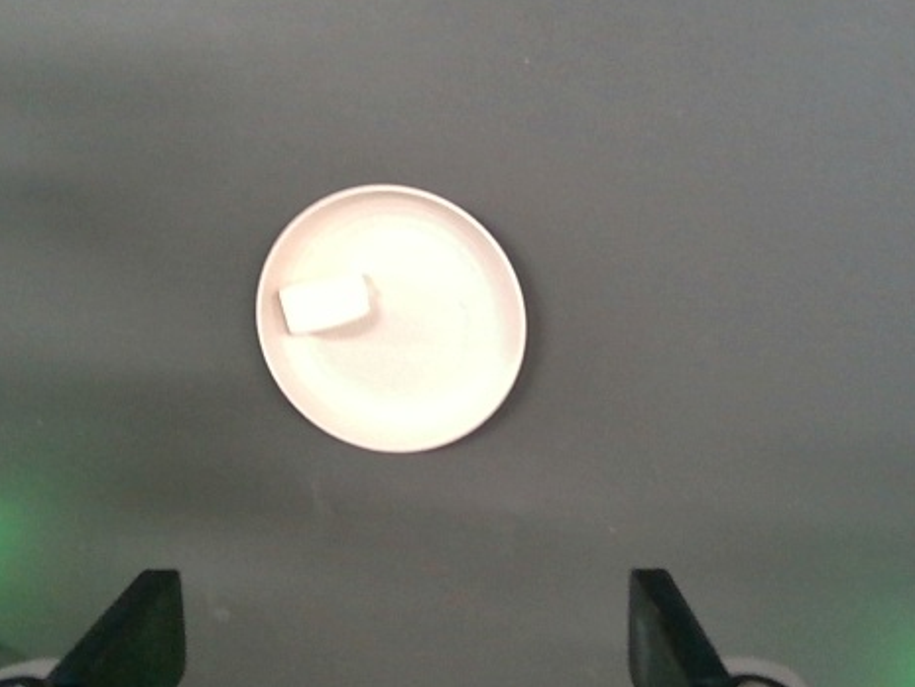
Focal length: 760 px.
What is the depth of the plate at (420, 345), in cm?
54.9
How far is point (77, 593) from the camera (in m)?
0.678
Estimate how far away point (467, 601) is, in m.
0.632
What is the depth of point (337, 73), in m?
0.531
